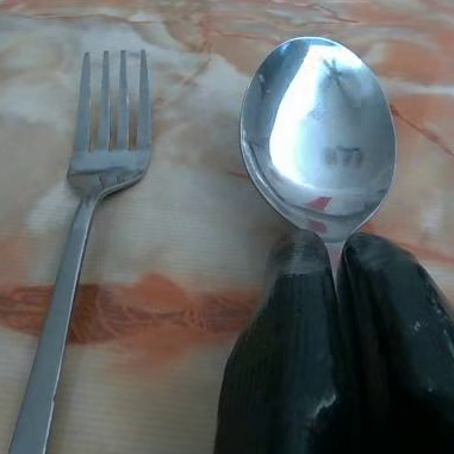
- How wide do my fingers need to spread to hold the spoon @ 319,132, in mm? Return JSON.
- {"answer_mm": 48}
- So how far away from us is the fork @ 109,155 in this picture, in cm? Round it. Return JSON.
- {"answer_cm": 14}
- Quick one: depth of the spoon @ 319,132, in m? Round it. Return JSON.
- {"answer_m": 0.13}
